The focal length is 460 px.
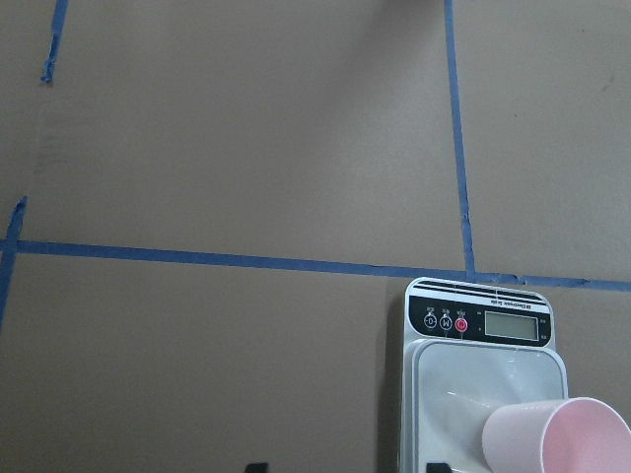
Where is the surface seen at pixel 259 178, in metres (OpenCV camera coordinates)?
(-0.051, -0.055, 0.420)

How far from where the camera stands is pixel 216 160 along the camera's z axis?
415 mm

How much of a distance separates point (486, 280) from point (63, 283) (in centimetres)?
37.4

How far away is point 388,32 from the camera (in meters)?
0.498

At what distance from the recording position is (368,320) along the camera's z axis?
1.337ft

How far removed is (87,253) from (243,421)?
183 millimetres

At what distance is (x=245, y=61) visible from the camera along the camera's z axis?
0.449m

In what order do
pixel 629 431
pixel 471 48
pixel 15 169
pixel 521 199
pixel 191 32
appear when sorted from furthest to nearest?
pixel 471 48 > pixel 521 199 > pixel 191 32 > pixel 15 169 > pixel 629 431

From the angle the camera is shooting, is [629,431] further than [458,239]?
No

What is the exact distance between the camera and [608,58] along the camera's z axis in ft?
1.855

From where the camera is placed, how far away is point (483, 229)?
18.10 inches

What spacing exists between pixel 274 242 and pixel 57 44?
264mm

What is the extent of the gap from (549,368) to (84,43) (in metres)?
0.507

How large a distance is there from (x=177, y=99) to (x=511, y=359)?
1.236 feet

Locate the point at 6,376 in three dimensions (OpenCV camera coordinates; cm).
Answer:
(-22.7, 10.1, 33.4)

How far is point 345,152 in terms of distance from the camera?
0.447 metres

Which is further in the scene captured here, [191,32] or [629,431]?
[191,32]

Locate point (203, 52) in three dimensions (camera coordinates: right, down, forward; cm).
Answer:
(-10.8, -18.0, 44.1)

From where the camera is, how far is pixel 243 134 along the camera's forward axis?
1.403 feet

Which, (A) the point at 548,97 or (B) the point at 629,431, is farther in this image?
(A) the point at 548,97

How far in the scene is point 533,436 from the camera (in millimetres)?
300

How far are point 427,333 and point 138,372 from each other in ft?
0.784

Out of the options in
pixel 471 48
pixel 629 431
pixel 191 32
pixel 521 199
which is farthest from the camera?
pixel 471 48
